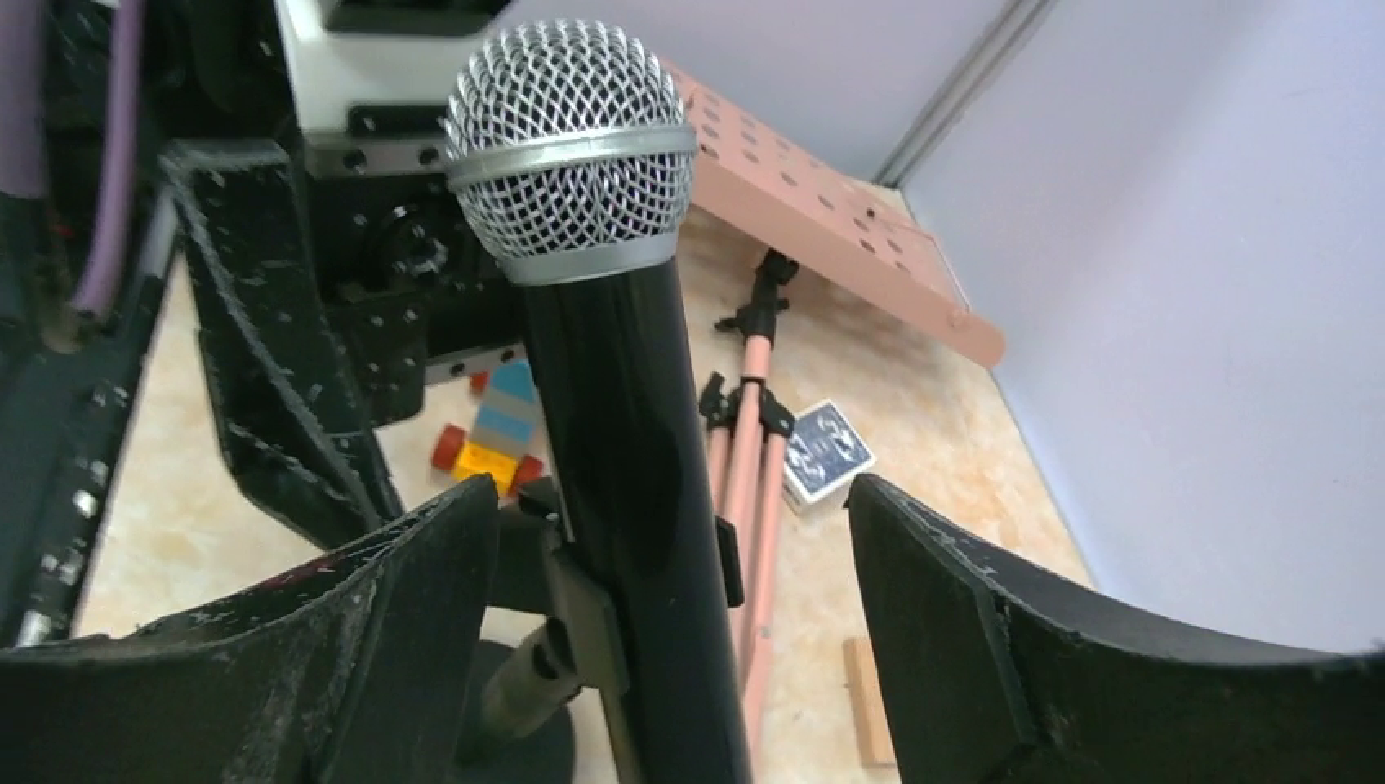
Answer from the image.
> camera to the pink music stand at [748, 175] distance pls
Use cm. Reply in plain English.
It's roughly 60.7cm from the lens.
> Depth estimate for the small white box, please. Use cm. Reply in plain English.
The depth is 54.1cm.
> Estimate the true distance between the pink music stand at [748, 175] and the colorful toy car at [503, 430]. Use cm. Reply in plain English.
It's about 33.6cm.
